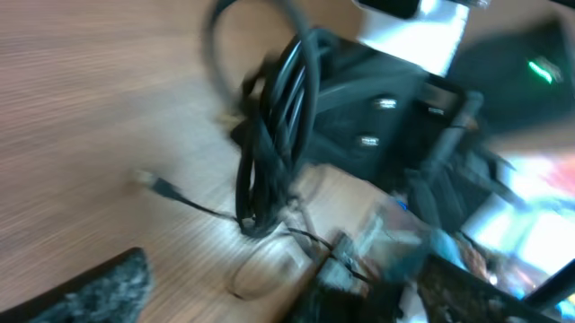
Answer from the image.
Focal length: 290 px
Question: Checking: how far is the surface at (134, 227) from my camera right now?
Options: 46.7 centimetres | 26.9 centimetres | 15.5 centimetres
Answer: 26.9 centimetres

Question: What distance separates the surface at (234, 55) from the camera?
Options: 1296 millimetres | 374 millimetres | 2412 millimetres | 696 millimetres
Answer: 374 millimetres

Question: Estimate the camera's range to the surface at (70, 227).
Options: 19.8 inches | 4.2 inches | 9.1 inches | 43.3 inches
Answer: 9.1 inches

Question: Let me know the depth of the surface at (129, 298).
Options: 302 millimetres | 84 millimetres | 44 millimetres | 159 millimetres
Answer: 84 millimetres

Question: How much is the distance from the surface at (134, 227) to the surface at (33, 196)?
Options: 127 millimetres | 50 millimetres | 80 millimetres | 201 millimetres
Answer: 80 millimetres

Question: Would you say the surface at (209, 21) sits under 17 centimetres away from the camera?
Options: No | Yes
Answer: No

